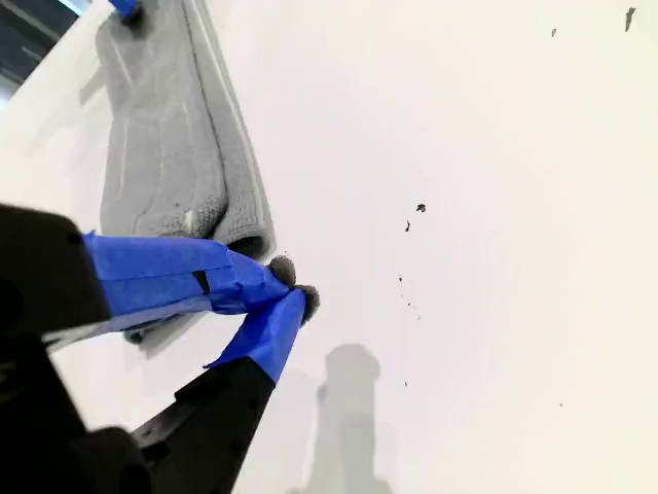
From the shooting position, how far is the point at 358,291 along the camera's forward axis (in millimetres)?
179

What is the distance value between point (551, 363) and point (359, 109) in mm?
137

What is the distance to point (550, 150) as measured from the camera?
155mm

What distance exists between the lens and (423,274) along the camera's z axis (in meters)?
0.166

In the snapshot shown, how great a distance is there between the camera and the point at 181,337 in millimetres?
224

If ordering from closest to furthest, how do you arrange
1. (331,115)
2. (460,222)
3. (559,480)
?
(559,480) < (460,222) < (331,115)

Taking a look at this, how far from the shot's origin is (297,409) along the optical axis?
0.175m

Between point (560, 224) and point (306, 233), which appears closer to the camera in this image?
point (560, 224)

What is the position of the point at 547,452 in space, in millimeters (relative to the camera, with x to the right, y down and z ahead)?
(58, 55, 126)

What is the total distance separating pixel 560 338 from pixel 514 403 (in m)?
0.023

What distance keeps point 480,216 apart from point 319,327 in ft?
0.243

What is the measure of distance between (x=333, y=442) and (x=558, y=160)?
0.121 meters

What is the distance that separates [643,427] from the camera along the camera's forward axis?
11.6 cm

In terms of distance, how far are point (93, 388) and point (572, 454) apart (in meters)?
0.230

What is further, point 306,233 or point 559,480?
point 306,233

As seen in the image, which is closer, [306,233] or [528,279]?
[528,279]

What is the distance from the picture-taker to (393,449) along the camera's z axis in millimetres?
150

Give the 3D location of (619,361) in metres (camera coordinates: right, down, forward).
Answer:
(0.076, 0.031, 0.124)

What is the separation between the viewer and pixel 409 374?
0.156 metres

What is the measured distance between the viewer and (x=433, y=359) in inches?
6.02

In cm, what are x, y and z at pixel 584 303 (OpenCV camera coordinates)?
(7.2, 1.6, 13.4)

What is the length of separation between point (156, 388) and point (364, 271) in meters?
0.118

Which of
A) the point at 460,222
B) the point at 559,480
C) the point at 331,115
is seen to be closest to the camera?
the point at 559,480
